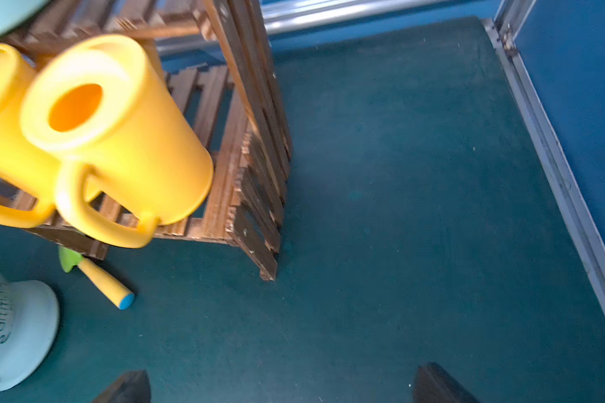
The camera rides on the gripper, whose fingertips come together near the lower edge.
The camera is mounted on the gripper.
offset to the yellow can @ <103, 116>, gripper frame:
Left by 4.2 in, up by 2.7 in and forward by 5.0 in.
